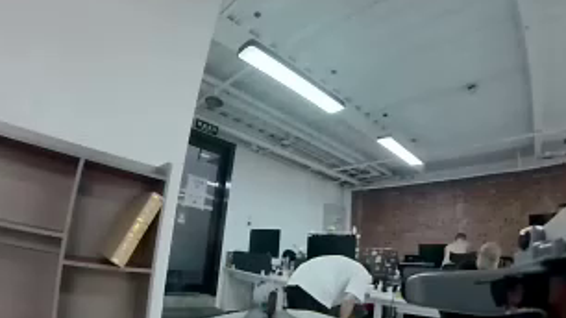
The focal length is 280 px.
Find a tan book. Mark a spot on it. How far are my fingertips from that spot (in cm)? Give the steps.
Where the fingertips would meet: at (287, 305), depth ≈ 11.0 cm
Tan book: at (134, 230), depth ≈ 71.6 cm
Ahead = object depth - fingertip depth = 71.6 - 11.0 = 60.6 cm
Right of the fingertips ≈ -37.7 cm
Down from the fingertips ≈ 9.2 cm
Total distance = sqrt(ahead^2 + right^2 + down^2) = sqrt(60.6^2 + (-37.7)^2 + 9.2^2) = 72.0 cm
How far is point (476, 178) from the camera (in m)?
4.573
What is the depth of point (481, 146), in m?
3.950
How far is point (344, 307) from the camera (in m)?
1.721
